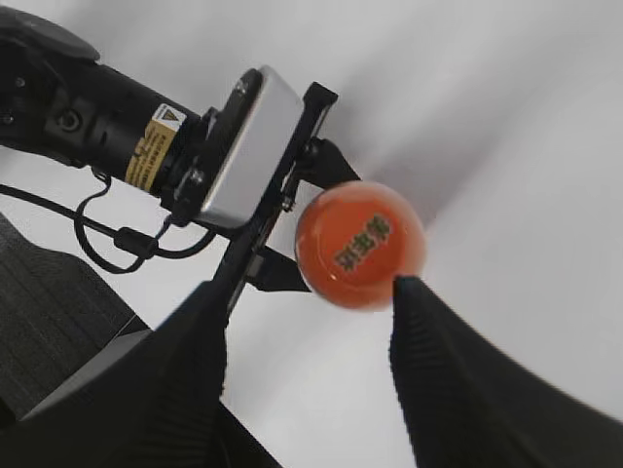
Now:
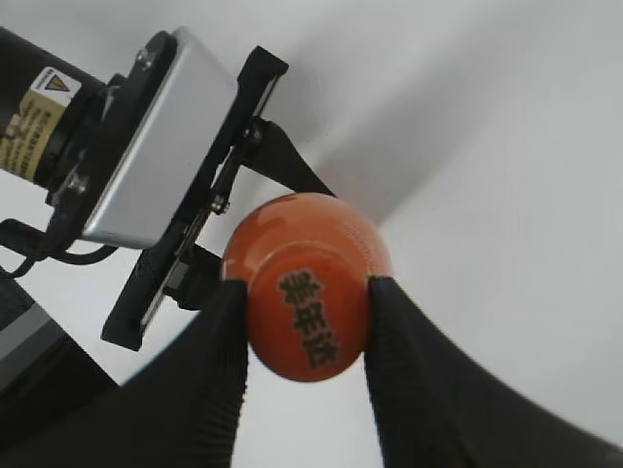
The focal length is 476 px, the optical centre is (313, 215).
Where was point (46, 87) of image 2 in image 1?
[162, 117]
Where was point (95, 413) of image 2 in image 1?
on the gripper
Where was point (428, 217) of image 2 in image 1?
[467, 224]
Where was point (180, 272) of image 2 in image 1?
[257, 263]
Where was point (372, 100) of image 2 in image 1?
[411, 125]
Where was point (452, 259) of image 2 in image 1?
[491, 262]
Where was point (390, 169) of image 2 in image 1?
[430, 183]
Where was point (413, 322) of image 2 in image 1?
on the gripper
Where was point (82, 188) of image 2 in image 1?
[199, 179]
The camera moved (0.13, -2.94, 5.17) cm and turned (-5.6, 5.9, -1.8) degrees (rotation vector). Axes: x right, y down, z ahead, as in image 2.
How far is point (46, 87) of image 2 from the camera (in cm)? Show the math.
Same point in image 1: (162, 117)
Lens distortion: small
Without the rotation = (162, 117) rotated by (5.6, -5.9, 1.8) degrees = (105, 56)
Disparity in x = 105 - 46 = 59 px
Pixels from centre = 105 - 313 = -208 px
Depth = (focal length * move right - pixels from centre * move ahead) / disparity = (476 * 0.13 - (-208) * 5.17) / 59 = (61.88 - (-1075.36)) / 59 = 1137.24 / 59 = 19.3 cm
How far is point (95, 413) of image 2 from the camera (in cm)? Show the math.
Same point in image 1: it moves with the camera, so can't triangulate
Estimated depth ~ 6.8 cm
